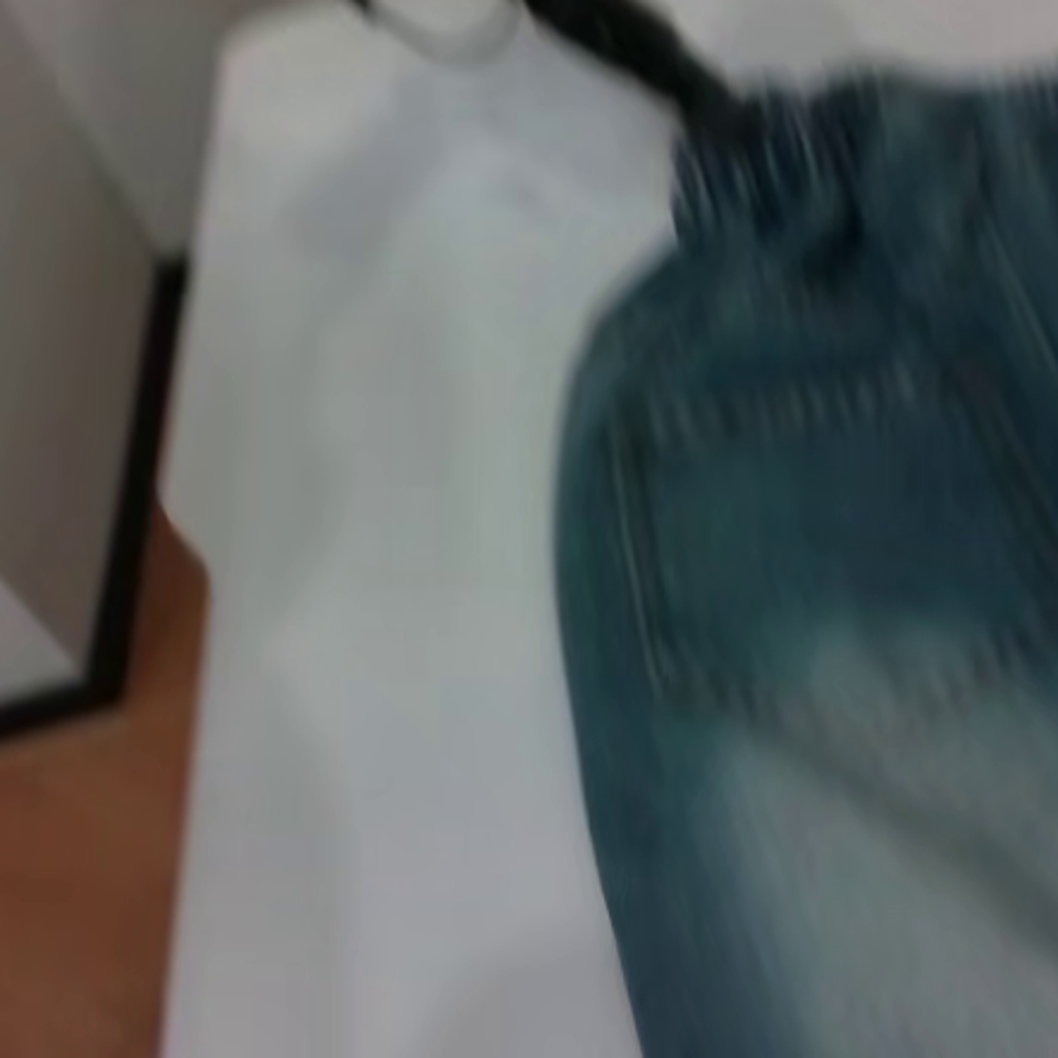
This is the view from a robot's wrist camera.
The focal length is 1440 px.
the back pocket seen at column 841, row 557 grip opening - 113 mm.
